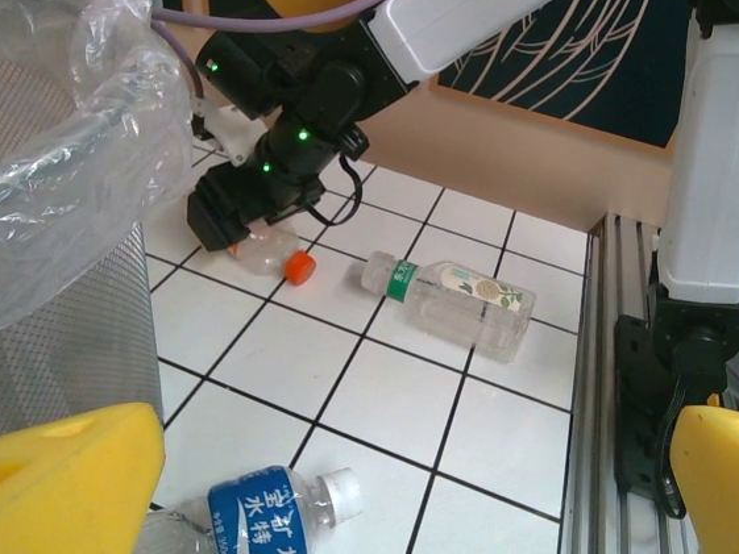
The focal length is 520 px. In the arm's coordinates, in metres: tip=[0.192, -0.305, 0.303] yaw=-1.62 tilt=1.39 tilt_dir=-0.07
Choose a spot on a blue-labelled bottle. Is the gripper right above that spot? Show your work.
Blue-labelled bottle: pixel (261, 515)
Spot straight below the gripper: below the image
Error right in the image ≈ -0.051 m
Error up in the image ≈ 0.087 m
Image right, in the arm's axes = (cos(yaw), sin(yaw)) = (cos(-1.62), sin(-1.62)) = (-0.049, -0.999)
Image up, in the arm's axes = (-sin(yaw), cos(yaw)) = (0.999, -0.049)
Move = error right · image right + error up · image up = -0.051 · (-0.049, -0.999) + 0.087 · (0.999, -0.049) = (0.089, 0.047) m
Target = tip + move = (0.192, -0.305) + (0.089, 0.047) = (0.281, -0.258) m
Length of the move = √(0.089² + 0.047²) = 0.101 m
Lined up (within 0.02 m)? 0.101 ≥ 0.02, so no
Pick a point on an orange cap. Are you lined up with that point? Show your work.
Orange cap: pixel (299, 267)
Spot straight below the gripper: below the image
Error right in the image ≈ -0.073 m
Error up in the image ≈ 0.342 m
Image right, in the arm's axes = (cos(yaw), sin(yaw)) = (cos(-1.62), sin(-1.62)) = (-0.049, -0.999)
Image up, in the arm's axes = (-sin(yaw), cos(yaw)) = (0.999, -0.049)
Move = error right · image right + error up · image up = -0.073 · (-0.049, -0.999) + 0.342 · (0.999, -0.049) = (0.345, 0.056) m
Target = tip + move = (0.192, -0.305) + (0.345, 0.056) = (0.537, -0.249) m
Length of the move = √(0.345² + 0.056²) = 0.350 m
Lined up (within 0.02 m)? 0.350 ≥ 0.02, so no
